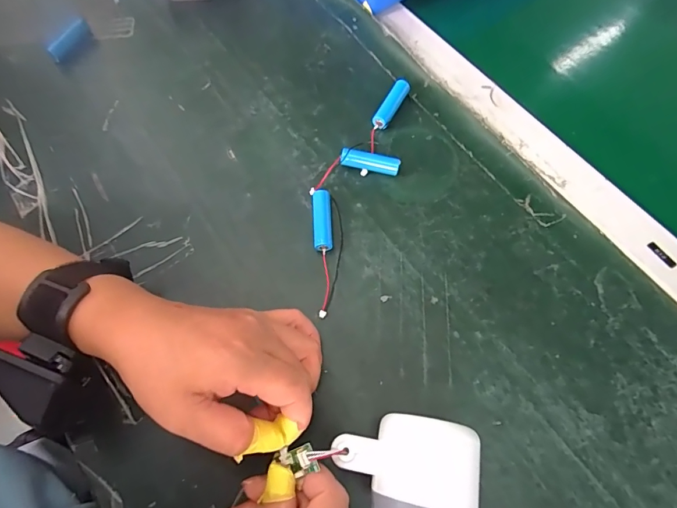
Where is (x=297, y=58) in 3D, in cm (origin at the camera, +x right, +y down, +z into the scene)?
(-4.0, -19.0, 40.0)

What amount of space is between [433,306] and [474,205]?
0.310 ft

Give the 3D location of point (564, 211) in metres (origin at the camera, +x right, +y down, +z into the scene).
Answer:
(0.184, -0.034, 0.341)

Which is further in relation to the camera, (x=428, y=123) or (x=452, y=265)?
(x=428, y=123)

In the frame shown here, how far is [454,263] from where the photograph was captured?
0.33 m

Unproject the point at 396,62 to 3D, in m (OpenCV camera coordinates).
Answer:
(0.055, -0.185, 0.398)

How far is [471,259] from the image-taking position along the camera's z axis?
328 millimetres

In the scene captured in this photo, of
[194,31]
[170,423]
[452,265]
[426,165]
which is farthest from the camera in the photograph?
[194,31]

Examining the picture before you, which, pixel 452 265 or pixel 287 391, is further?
pixel 452 265

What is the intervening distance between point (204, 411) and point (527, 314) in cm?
23.6

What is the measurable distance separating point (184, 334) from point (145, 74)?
0.972ft

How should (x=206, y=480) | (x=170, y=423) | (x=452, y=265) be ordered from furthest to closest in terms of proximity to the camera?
(x=452, y=265) → (x=206, y=480) → (x=170, y=423)

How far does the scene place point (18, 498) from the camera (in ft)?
0.76

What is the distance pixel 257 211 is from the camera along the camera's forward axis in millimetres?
343

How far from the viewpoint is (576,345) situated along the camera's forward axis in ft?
0.99

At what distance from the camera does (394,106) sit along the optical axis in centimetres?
37.2

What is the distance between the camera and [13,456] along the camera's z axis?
24.4 cm

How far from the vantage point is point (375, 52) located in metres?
0.41

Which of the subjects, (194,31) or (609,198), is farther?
(194,31)

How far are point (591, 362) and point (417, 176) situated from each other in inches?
7.52

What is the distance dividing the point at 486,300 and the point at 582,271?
8.1cm

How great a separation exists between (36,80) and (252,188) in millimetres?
251

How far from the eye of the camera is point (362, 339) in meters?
0.30
